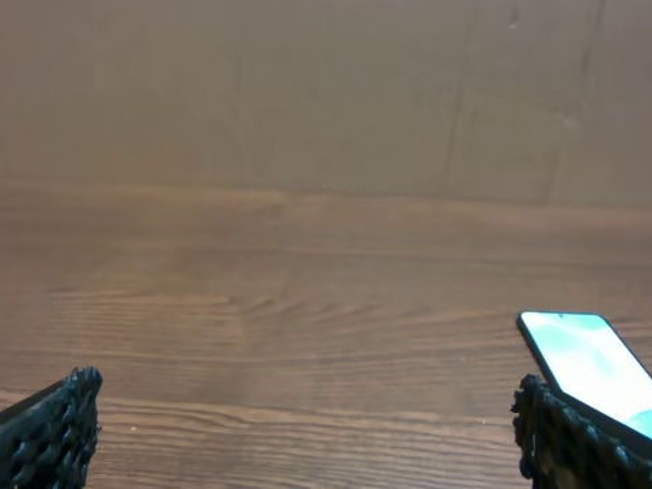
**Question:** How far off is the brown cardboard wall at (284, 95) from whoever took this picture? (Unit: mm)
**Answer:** The camera sees the brown cardboard wall at (284, 95) at a depth of 571 mm.

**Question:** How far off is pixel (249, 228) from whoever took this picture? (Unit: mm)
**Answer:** The camera sees pixel (249, 228) at a depth of 524 mm.

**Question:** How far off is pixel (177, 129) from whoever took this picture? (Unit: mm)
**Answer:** The camera sees pixel (177, 129) at a depth of 594 mm.

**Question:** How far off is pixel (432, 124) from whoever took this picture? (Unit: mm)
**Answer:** The camera sees pixel (432, 124) at a depth of 586 mm.

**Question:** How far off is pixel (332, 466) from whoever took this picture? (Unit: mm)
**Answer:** The camera sees pixel (332, 466) at a depth of 268 mm.

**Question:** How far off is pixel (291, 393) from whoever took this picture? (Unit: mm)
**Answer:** The camera sees pixel (291, 393) at a depth of 314 mm.

